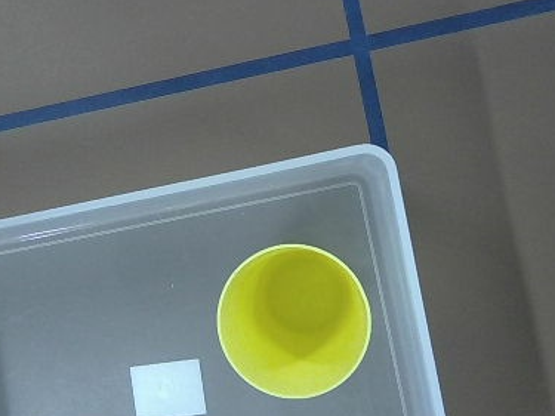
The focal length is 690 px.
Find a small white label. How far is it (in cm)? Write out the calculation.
Location: (167, 388)
Edge pixels: (133, 394), (202, 386)
Span in the image = √((202 - 133)² + (394 - 386)²) = 69 px
Physical span ≈ 4.4 cm
Depth = focal length · physical span / span in the image = 690 · 4.4 / 69 = 44.0 cm
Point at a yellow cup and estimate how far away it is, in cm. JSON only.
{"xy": [292, 305], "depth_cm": 42.0}
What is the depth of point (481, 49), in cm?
41.4
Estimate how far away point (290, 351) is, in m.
0.40
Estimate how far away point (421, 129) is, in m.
0.42
